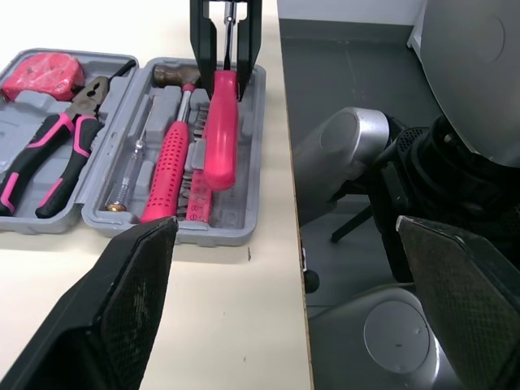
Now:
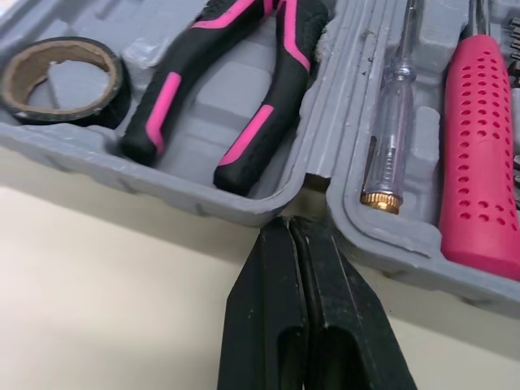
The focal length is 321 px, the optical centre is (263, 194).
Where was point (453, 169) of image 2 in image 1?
[151, 187]
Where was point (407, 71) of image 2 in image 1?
[139, 146]
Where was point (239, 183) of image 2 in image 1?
[47, 214]
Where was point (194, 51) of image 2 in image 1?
[27, 159]
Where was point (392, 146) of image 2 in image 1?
[123, 183]
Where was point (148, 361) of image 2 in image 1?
[11, 300]
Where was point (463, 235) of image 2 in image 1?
[144, 213]
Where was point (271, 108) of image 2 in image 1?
[62, 179]
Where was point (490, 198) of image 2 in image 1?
[158, 196]
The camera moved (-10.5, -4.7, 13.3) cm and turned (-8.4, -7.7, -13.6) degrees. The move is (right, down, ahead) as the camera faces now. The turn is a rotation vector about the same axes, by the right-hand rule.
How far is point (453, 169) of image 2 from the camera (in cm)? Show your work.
Same point in image 1: (151, 187)
Lens distortion: small
Corrected for the turn = (151, 187) rotated by (8.4, 7.7, 13.6) degrees = (206, 120)
Shift in x = 206 - 453 = -247 px
Pixels from centre = 206 - 263 = -57 px
Depth = (focal length * move right - pixels from centre * move ahead) / shift = (321 * (-10.5) - (-57) * 13.3) / (-247) = (-3370.5 - (-758.1)) / (-247) = -2612.4 / (-247) = 10.6 cm
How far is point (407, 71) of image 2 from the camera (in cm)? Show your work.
Same point in image 1: (139, 146)
Lens distortion: small
Corrected for the turn = (139, 146) rotated by (8.4, 7.7, 13.6) degrees = (202, 77)
Shift in x = 202 - 407 = -205 px
Pixels from centre = 202 - 263 = -61 px
Depth = (focal length * move right - pixels from centre * move ahead) / shift = (321 * (-10.5) - (-61) * 13.3) / (-205) = (-3370.5 - (-811.3)) / (-205) = -2559.2 / (-205) = 12.5 cm
